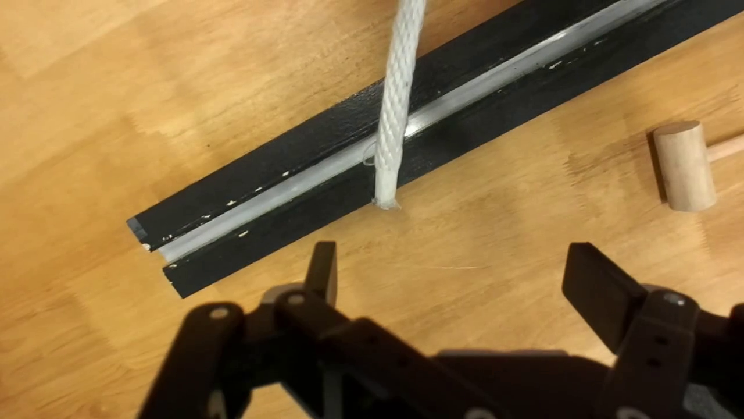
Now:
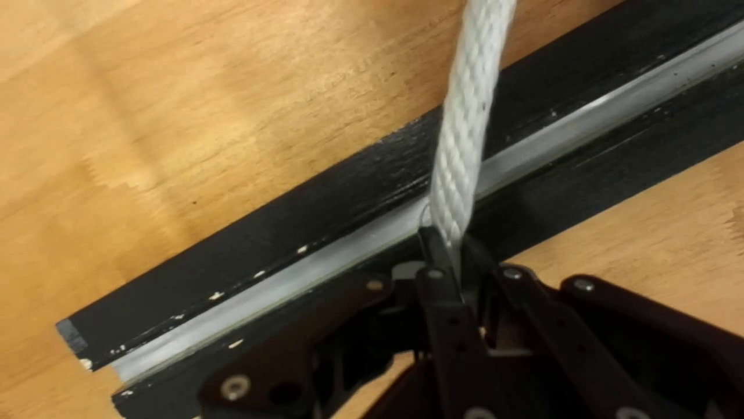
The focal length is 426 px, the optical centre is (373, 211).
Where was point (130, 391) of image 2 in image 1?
[175, 264]
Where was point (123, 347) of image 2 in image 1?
[170, 235]
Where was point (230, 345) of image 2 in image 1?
[239, 235]
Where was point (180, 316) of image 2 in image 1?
[208, 216]
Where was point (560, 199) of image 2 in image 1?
[442, 144]
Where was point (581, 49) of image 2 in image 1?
[455, 52]
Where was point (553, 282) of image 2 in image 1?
[453, 203]
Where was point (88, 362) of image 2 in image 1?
[147, 245]
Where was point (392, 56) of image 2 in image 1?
[346, 46]
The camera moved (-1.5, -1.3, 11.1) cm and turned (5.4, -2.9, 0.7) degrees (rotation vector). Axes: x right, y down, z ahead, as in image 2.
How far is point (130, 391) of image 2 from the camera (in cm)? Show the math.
Same point in image 1: (175, 264)
Lens distortion: small
Without the rotation = (175, 264) rotated by (-5.4, 2.9, -0.7) degrees = (199, 306)
Parallax in y = 306 - 391 = -85 px
Pixels from centre = 306 - 211 = 95 px
Depth = (focal length * move down - pixels from centre * move ahead) / parallax = (426 * (-1.3) - 95 * 11.1) / (-85) = (-553.8 - 1054.5) / (-85) = -1608.3 / (-85) = 18.9 cm
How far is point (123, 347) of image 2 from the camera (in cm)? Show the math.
Same point in image 1: (170, 235)
Lens distortion: small
Without the rotation = (170, 235) rotated by (-5.4, 2.9, -0.7) degrees = (195, 277)
Parallax in x = 195 - 123 = 72 px
Pixels from centre = 195 - 373 = -178 px
Depth = (focal length * move right - pixels from centre * move ahead) / parallax = (426 * (-1.5) - (-178) * 11.1) / 72 = (-639 - (-1975.8)) / 72 = 1336.8 / 72 = 18.6 cm
